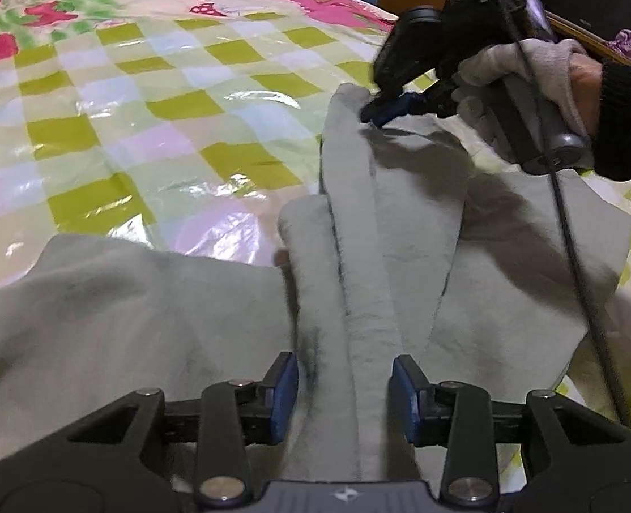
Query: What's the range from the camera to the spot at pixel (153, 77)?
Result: Roughly 0.373 m from the viewpoint.
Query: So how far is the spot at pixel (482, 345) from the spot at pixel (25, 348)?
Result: Close to 0.212 m.
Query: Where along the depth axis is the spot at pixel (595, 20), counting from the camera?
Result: Depth: 1.121 m.
